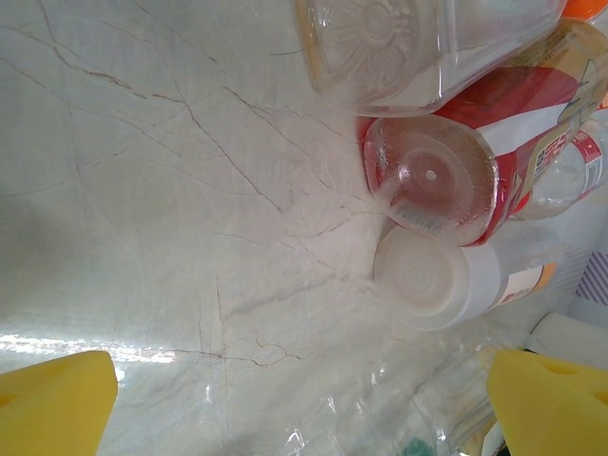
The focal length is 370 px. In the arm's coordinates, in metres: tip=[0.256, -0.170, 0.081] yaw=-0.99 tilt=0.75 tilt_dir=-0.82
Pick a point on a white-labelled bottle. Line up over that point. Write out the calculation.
White-labelled bottle: at (442, 285)
Spot straight below the gripper: (183, 283)
Offset right in the image ≈ 0.111 m
Offset up in the image ≈ -0.024 m
Image right, in the arm's axes = (cos(yaw), sin(yaw)) = (cos(-0.99), sin(-0.99)) = (0.549, -0.836)
Image up, in the arm's axes = (-sin(yaw), cos(yaw)) = (0.836, 0.549)
Move = offset right · image right + offset up · image up = 0.111 · (0.549, -0.836) + (-0.024) · (0.836, 0.549) = (0.041, -0.106) m
Target = tip + move = (0.256, -0.170) + (0.041, -0.106) = (0.297, -0.276) m
Distance to move = √(0.041² + (-0.106)²) = 0.114 m
Lined up before the move (within 0.02 m)? 0.114 ≥ 0.02, so no
